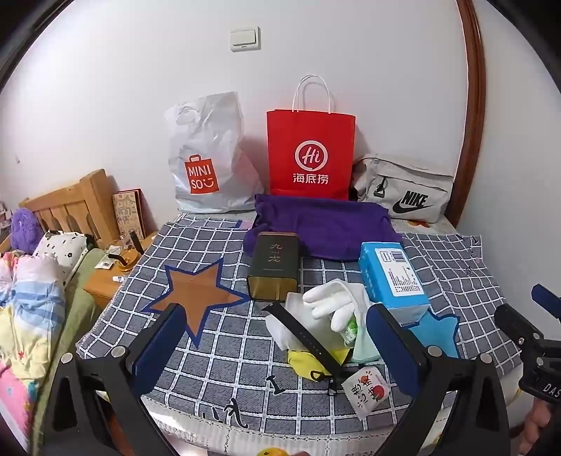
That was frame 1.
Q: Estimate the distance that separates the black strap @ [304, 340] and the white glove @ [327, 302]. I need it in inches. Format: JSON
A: {"answer_in": 2.3}
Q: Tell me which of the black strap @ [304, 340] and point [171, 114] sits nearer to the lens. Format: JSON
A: {"answer": "black strap @ [304, 340]"}
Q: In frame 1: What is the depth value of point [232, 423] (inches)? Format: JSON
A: {"answer_in": 7.5}
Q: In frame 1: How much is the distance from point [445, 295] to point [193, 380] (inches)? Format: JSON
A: {"answer_in": 18.4}
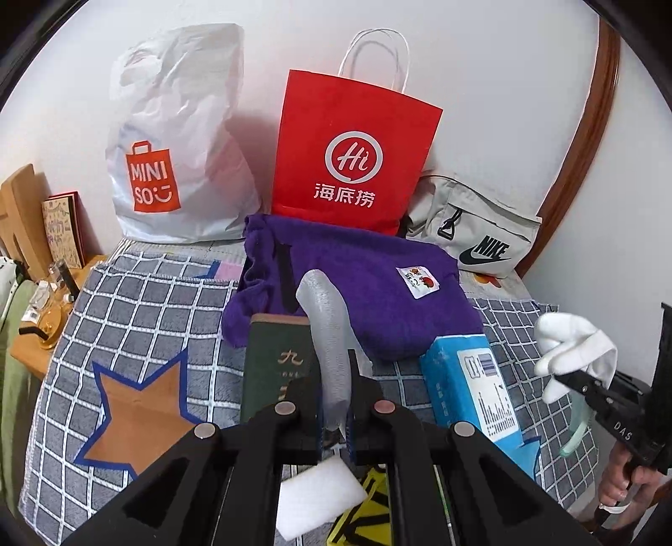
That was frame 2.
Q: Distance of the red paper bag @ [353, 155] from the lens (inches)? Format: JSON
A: {"answer_in": 13.2}
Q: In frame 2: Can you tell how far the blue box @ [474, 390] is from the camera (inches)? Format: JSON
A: {"answer_in": 9.1}
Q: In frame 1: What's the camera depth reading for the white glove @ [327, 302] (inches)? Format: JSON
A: {"answer_in": 10.5}
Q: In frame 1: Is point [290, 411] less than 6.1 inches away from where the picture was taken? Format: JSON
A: {"answer": false}
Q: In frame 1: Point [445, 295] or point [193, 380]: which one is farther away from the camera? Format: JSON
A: {"answer": "point [445, 295]"}
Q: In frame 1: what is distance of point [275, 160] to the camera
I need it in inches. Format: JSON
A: {"answer_in": 21.4}
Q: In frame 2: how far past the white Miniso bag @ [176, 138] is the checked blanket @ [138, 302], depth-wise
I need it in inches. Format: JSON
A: {"answer_in": 2.1}
